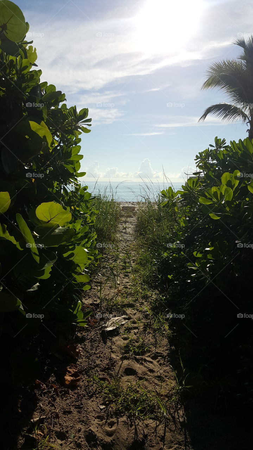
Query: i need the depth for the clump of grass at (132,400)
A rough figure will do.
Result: approximately 1.8 m
